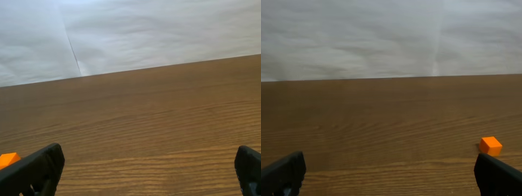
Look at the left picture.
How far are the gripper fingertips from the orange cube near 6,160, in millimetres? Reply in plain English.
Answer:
Measured from the fingertips, the orange cube near 6,160 is 331mm away.
